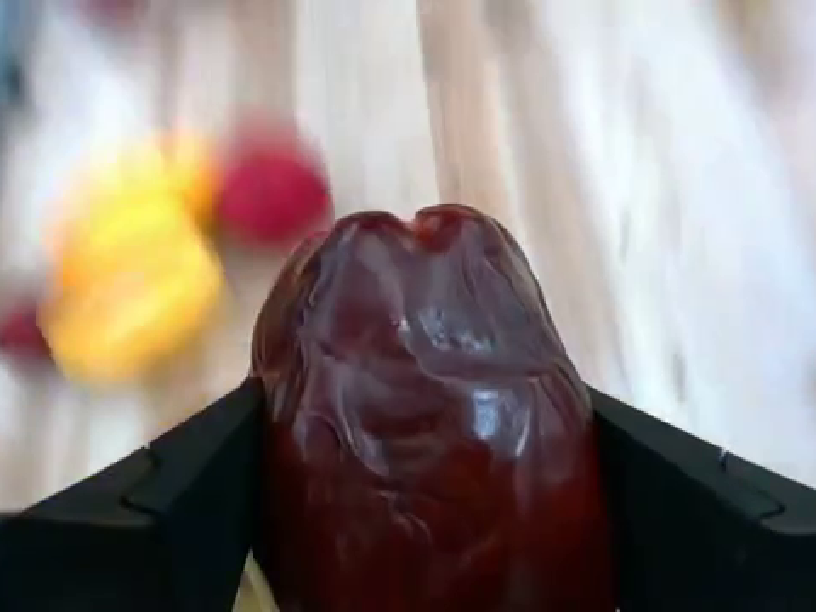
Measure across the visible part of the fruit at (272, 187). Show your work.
True size ≈ 5.5 cm
Edge pixels: (221, 187), (327, 187)
Size in the image = 327 - 221 = 106 px
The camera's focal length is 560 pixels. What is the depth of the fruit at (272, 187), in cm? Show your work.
Distance = focal length × true size / size in the image = 560 × 5.5 / 106 = 29.1 cm
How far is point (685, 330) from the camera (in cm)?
26.2
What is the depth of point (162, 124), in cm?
37.2
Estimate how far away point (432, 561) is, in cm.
7.1
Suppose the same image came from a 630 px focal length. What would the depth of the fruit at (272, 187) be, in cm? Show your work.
Distance = focal length × true size / size in the image = 630 × 5.5 / 106 = 32.7 cm
